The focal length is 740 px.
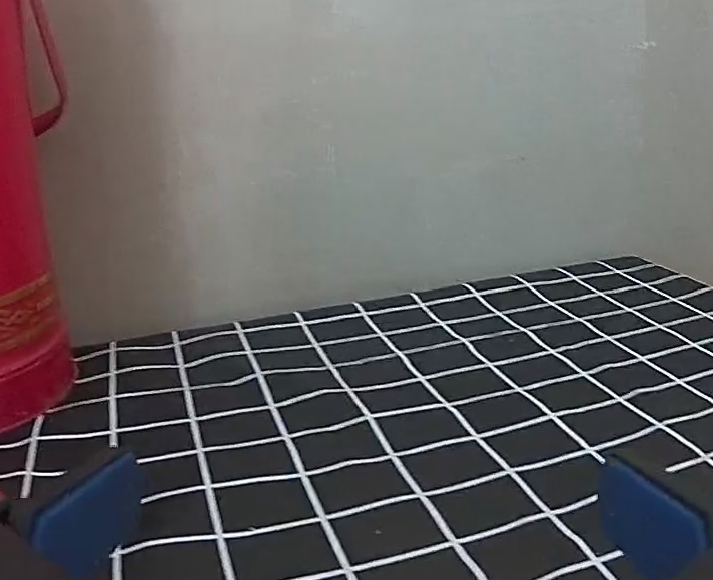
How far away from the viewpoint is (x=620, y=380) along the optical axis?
423 mm

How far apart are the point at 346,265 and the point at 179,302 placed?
133 millimetres

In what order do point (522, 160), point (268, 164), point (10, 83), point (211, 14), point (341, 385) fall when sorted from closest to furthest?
point (10, 83) → point (341, 385) → point (211, 14) → point (268, 164) → point (522, 160)

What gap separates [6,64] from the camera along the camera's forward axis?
371 mm

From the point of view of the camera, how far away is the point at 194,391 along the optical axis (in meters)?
0.441

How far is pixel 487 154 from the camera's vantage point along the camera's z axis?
0.600 metres

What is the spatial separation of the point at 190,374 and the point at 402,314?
0.550 ft

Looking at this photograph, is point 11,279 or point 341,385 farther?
point 341,385

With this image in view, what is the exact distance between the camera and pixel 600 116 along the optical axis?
62.5 cm

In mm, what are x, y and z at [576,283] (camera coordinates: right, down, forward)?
(178, -5, 589)

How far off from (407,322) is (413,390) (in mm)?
106

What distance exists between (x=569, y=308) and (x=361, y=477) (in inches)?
10.19

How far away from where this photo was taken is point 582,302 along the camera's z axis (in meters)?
0.548

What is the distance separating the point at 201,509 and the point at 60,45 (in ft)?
1.118

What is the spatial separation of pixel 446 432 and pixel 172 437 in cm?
14.5

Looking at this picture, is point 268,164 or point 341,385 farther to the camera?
point 268,164

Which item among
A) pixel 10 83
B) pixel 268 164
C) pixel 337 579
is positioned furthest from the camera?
pixel 268 164

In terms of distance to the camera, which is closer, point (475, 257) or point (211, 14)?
point (211, 14)

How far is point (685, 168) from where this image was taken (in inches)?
26.39

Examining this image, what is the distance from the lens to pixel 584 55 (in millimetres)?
606

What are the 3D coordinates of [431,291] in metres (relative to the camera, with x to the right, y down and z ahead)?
(0.059, 0.001, 0.594)

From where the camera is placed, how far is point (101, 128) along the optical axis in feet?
1.648

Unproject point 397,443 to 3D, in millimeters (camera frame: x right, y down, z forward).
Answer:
(20, 77, 372)
